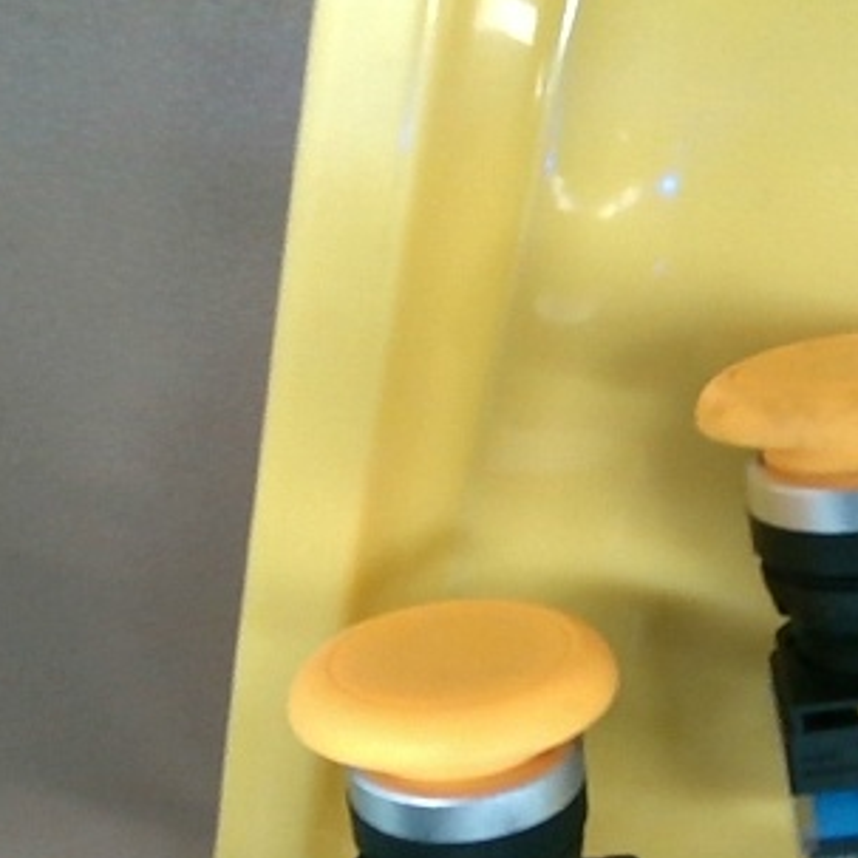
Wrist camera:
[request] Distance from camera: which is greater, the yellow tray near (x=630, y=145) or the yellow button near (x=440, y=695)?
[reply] The yellow tray.
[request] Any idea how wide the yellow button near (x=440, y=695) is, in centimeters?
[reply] 3.8 centimeters.
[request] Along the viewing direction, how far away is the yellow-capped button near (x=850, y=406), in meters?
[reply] 0.133 meters.
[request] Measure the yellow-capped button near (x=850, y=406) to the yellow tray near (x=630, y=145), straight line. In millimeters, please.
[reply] 48 millimeters.
